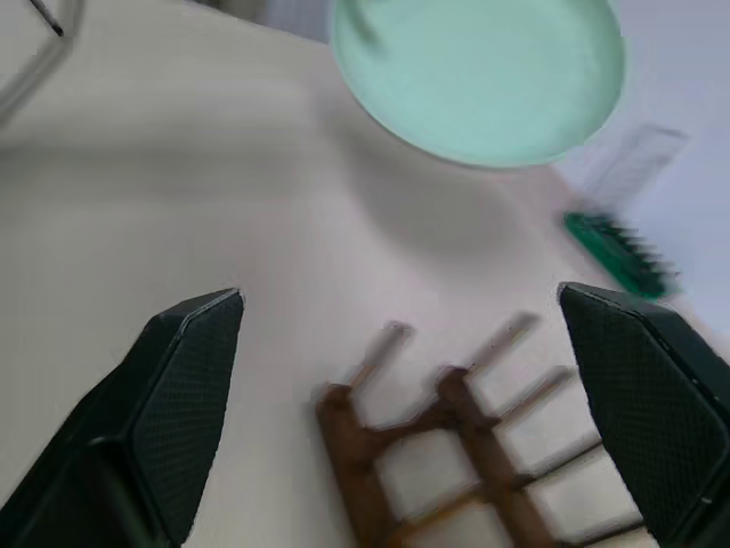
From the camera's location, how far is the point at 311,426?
0.267m

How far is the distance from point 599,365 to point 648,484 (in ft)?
0.072

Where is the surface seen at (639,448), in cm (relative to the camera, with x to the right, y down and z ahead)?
(4.6, 2.9, 7.3)

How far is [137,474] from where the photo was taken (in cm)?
5.8

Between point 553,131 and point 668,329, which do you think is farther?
point 553,131

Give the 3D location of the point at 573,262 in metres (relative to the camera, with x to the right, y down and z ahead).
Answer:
(0.269, -0.014, 0.564)

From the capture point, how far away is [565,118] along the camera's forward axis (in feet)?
1.092

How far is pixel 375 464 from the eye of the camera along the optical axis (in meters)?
0.250

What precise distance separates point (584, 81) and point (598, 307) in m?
0.322

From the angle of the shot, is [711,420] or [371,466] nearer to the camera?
[711,420]

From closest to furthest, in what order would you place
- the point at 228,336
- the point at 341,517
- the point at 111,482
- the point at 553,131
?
1. the point at 111,482
2. the point at 228,336
3. the point at 341,517
4. the point at 553,131

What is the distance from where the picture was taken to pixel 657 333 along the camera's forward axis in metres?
0.070

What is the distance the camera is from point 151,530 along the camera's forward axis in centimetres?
6.2

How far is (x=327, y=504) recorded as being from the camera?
0.238 meters

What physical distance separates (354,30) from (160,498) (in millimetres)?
352

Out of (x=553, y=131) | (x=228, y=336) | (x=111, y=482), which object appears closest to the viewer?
(x=111, y=482)

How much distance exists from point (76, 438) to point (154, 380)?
0.011 metres

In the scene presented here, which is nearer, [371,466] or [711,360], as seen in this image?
[711,360]

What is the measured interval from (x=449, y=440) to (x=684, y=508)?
0.249 m

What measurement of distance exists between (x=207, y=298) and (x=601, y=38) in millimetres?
379

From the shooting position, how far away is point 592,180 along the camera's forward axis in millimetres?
702

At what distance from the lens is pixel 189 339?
0.240ft

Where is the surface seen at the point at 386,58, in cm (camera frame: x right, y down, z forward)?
(2.1, -16.5, 34.5)
